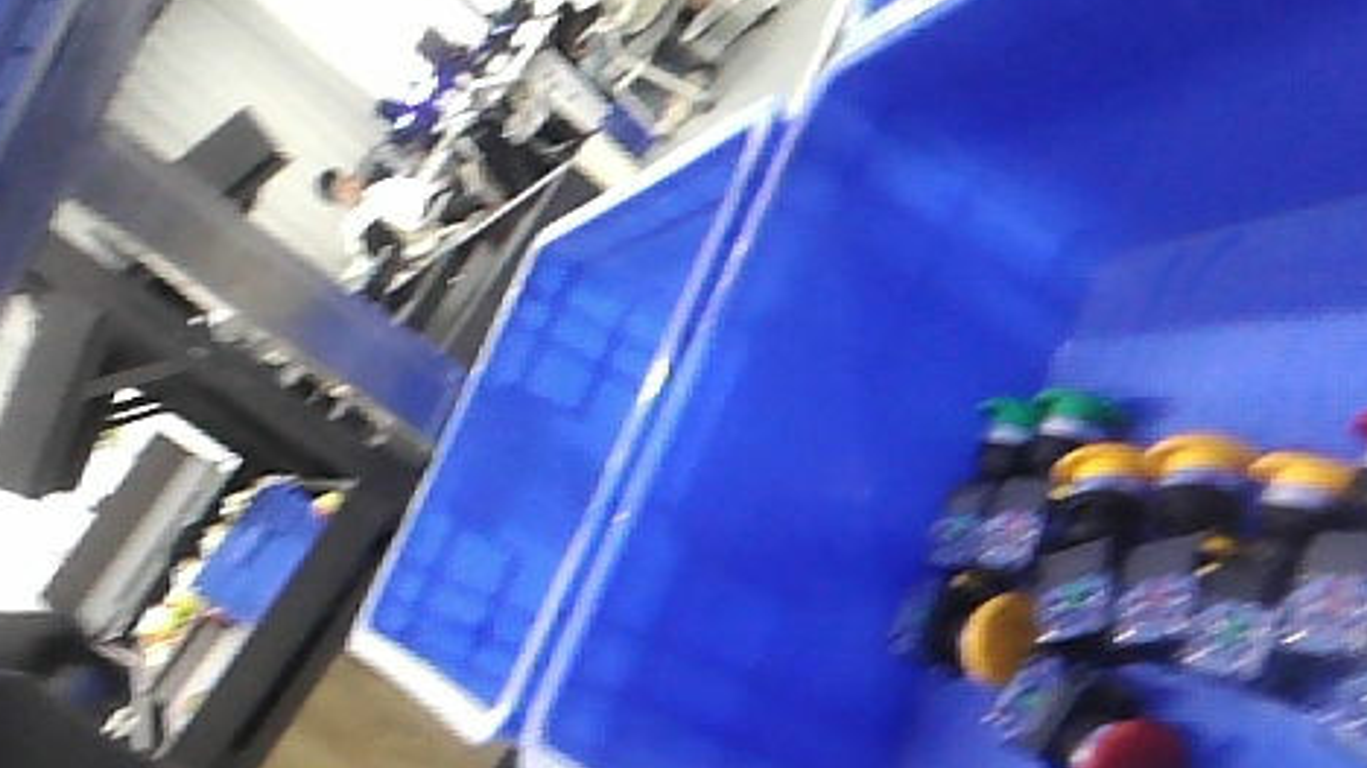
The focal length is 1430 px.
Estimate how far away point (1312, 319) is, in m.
0.509
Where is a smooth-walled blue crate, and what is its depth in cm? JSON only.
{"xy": [538, 445], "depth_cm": 102.9}
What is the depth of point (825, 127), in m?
0.619
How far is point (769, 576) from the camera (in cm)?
62.0
